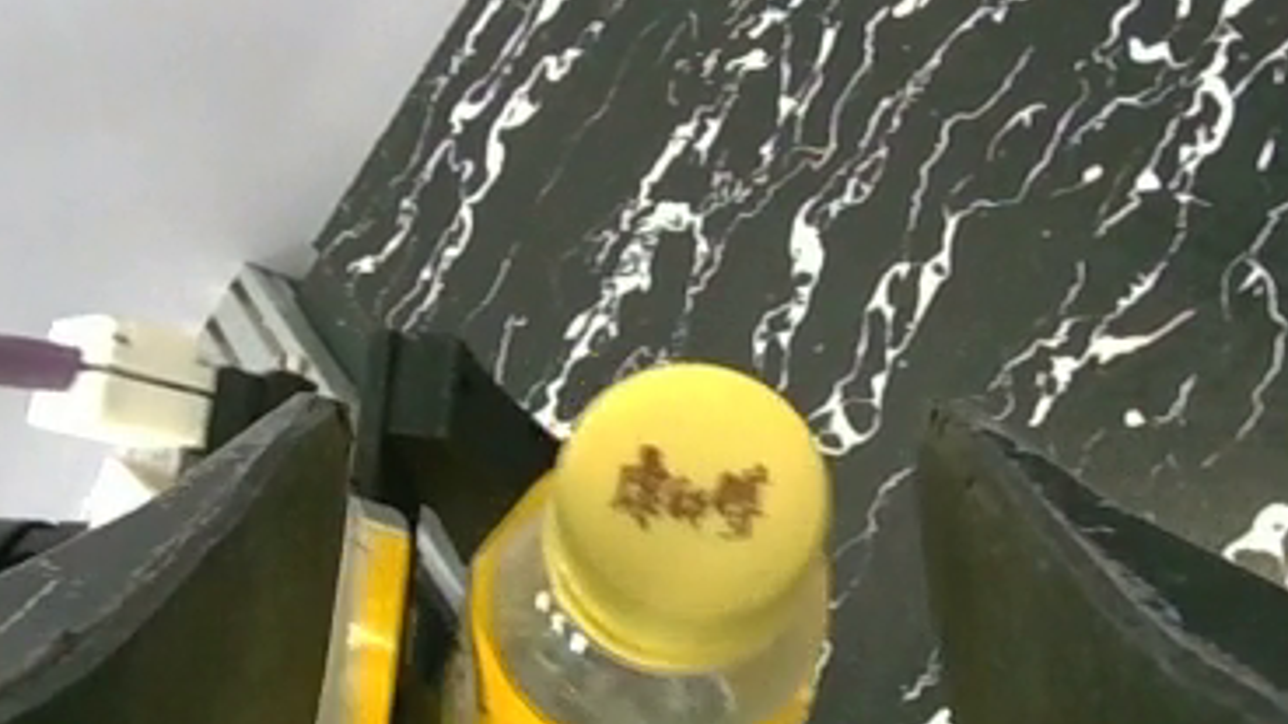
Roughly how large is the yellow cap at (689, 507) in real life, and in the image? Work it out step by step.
True span ≈ 3.6 cm
Endpoints: (634, 658), (739, 372)
Span in the image = √((739 - 634)² + (658 - 372)²) = 305 px
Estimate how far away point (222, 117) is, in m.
0.796
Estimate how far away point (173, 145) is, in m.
0.789
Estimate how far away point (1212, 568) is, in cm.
9.7
